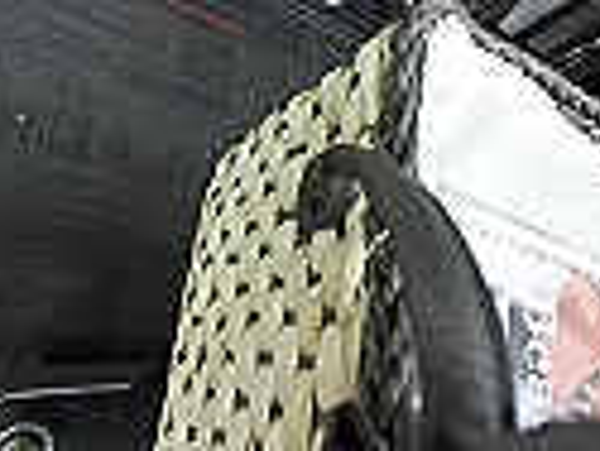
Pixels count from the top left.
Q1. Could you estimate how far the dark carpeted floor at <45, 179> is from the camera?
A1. 0.742 meters

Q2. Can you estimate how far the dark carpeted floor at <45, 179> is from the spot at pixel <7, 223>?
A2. 0.099 meters

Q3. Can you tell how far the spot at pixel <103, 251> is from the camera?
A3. 0.754 meters

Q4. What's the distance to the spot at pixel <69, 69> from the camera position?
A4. 0.809 meters

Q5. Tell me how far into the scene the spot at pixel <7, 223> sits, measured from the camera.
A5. 0.686 meters

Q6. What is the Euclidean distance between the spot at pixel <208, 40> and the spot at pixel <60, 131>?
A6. 0.396 meters

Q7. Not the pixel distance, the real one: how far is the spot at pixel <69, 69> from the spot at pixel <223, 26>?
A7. 0.374 meters

